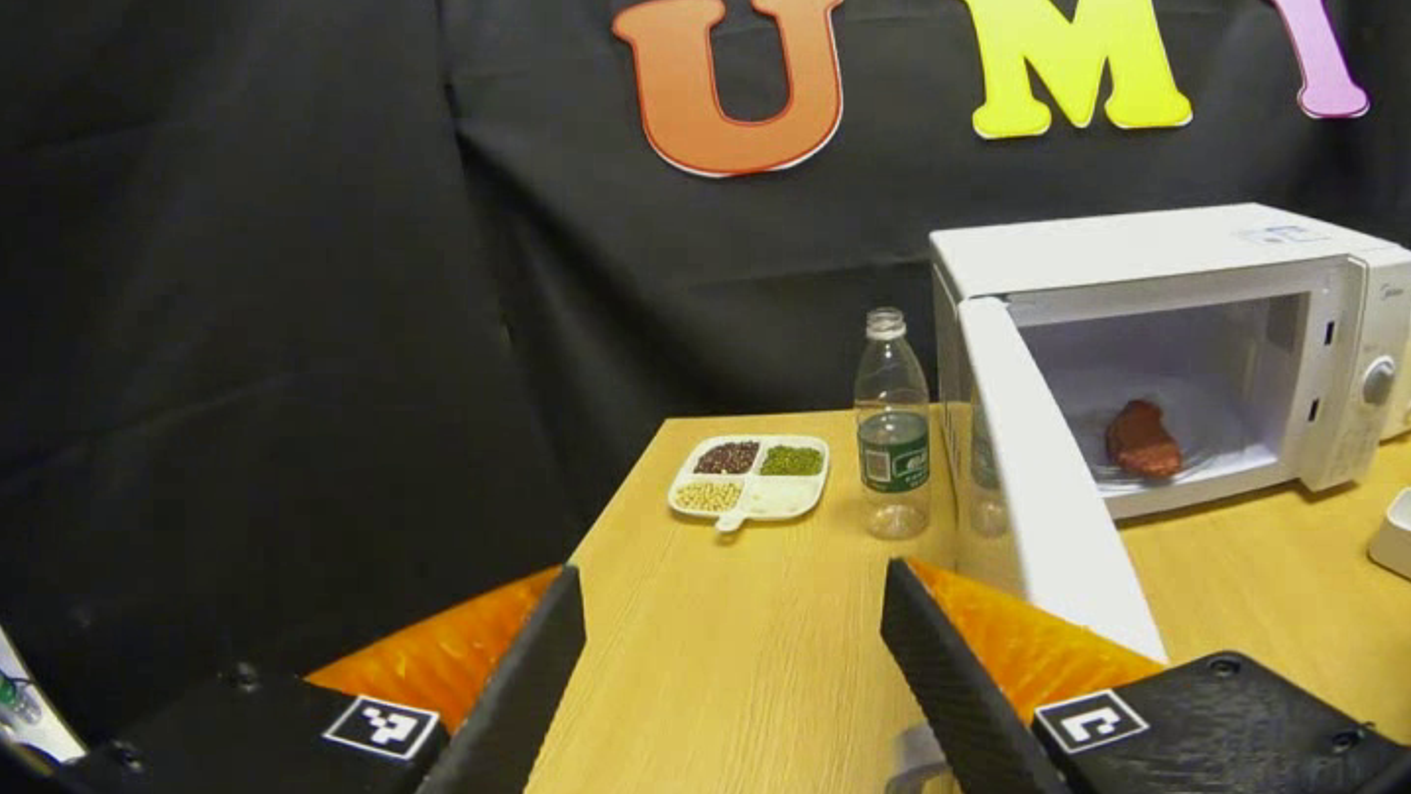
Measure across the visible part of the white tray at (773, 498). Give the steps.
Physical span: about 15.1 cm
Edge pixels: (671, 483), (824, 483)
Span in pixels = 824 - 671 = 153 px
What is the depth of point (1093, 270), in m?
0.388
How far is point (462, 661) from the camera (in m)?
0.092
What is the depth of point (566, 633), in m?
0.123
